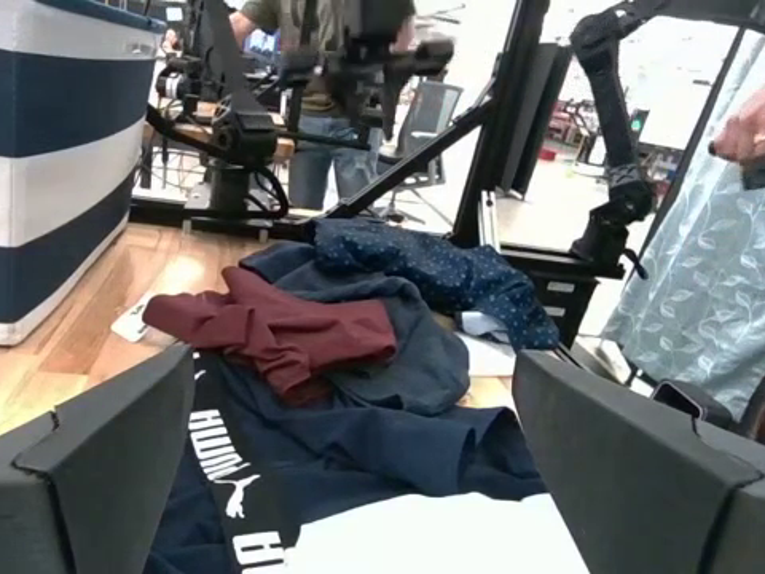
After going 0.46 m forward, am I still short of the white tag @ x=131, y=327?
Nope.

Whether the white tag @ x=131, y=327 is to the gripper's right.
Nope.

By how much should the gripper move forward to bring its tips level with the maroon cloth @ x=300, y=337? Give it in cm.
It's 30 cm.

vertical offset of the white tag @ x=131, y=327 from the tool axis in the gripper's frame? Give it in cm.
The TCP, moving up or down in the gripper frame to center on the white tag @ x=131, y=327, needs to go 15 cm down.

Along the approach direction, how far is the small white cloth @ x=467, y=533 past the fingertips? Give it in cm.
Approx. 12 cm.

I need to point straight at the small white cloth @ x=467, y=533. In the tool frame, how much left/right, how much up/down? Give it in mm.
You'd move 75 mm right and 163 mm down.

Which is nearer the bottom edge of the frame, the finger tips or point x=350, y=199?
The finger tips are nearer the bottom of the frame than point x=350, y=199.

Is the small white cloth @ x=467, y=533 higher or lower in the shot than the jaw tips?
The small white cloth @ x=467, y=533 is lower in the shot.

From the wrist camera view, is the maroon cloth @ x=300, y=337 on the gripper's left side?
Yep.

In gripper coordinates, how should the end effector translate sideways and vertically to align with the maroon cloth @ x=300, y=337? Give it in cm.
The gripper should go 2 cm left and 13 cm down.

